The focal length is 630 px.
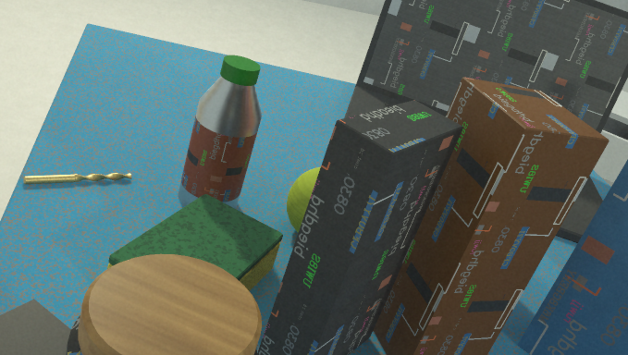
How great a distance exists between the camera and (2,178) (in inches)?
62.57

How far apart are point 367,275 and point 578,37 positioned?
0.631 meters

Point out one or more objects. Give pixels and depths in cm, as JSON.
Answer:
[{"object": "box", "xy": [485, 226], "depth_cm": 37.7}, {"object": "bottle", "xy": [223, 134], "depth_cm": 50.5}]

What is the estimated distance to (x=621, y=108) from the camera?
5.134 feet

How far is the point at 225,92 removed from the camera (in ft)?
1.638

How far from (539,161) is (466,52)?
0.551 metres

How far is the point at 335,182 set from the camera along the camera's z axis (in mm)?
343

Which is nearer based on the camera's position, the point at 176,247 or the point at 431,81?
the point at 176,247

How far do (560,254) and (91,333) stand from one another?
0.570 m

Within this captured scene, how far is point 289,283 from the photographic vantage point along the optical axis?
382 mm

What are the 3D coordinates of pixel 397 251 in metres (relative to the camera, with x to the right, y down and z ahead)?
(0.055, 0.049, 0.409)

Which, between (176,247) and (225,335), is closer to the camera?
(225,335)

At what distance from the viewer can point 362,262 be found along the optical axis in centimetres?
36.4

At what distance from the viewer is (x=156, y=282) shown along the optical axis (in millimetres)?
241

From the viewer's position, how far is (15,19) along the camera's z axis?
8.078 feet

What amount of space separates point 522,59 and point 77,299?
26.96 inches

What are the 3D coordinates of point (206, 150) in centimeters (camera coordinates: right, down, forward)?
(-8.7, -2.2, 51.4)

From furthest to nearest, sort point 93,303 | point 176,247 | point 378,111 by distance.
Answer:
point 176,247, point 378,111, point 93,303
